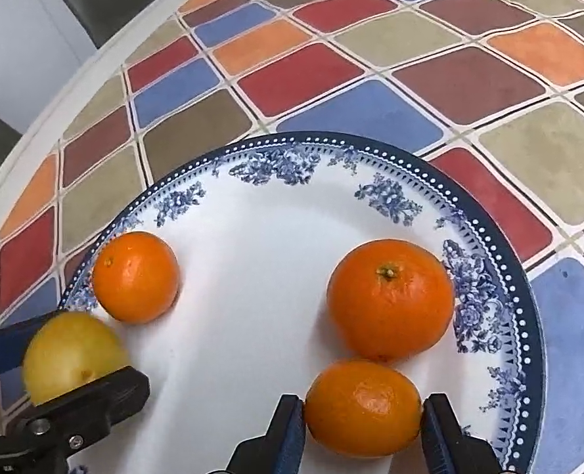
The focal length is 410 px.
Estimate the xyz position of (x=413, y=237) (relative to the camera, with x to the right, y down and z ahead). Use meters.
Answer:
(0.046, 0.000, 0.151)

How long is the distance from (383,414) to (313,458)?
0.126 feet

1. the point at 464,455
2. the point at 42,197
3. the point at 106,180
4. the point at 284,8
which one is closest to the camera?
the point at 464,455

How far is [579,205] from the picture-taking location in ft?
0.477

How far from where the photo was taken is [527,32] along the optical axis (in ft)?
0.752

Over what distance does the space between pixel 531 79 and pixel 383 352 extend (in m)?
0.191

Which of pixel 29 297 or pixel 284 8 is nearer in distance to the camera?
pixel 29 297

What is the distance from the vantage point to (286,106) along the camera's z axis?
0.239m

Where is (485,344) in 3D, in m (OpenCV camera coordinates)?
(0.062, 0.034, 0.117)

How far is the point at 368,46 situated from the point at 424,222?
0.543 ft

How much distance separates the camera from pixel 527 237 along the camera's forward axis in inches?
5.71

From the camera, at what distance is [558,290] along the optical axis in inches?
5.07

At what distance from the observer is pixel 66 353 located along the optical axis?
0.425ft

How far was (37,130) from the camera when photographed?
14.94 inches

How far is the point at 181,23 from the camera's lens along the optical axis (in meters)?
0.403

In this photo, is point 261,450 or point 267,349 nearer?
point 261,450

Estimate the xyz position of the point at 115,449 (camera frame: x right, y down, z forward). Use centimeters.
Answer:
(-8.0, 8.6, 14.5)

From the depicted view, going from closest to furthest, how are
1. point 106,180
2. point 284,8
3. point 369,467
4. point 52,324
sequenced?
1. point 369,467
2. point 52,324
3. point 106,180
4. point 284,8

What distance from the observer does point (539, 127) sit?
0.176 meters

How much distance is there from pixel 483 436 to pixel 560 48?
0.255 m

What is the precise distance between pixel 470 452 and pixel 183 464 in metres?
0.109

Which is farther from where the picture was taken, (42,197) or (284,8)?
(284,8)

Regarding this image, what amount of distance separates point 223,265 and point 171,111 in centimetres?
16.0
